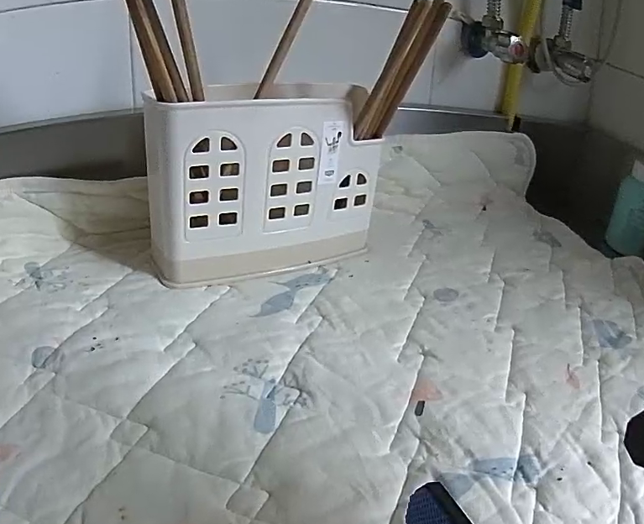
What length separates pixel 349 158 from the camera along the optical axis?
0.409m

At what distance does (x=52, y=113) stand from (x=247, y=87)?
17.3 cm

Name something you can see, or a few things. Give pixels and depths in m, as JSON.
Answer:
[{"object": "quilted cloth", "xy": [159, 435], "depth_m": 0.248}]

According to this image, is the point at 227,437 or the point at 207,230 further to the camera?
the point at 207,230

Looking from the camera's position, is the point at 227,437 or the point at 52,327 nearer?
the point at 227,437

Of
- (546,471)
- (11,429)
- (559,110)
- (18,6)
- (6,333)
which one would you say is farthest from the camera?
(559,110)

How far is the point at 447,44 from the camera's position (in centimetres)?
54.9

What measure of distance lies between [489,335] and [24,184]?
391 mm

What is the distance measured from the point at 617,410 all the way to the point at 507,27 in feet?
1.521

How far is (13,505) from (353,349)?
226 millimetres

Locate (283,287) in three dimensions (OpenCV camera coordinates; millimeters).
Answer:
(-30, 20, 396)

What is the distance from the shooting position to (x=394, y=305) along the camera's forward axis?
0.393 m

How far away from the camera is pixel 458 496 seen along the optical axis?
9.46 inches

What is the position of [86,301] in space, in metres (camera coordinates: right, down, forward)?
(-0.170, 0.026, 0.348)

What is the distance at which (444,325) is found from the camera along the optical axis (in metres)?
0.378

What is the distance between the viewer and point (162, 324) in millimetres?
335

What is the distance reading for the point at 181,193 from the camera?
34.9 centimetres

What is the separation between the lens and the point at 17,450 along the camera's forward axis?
220 millimetres
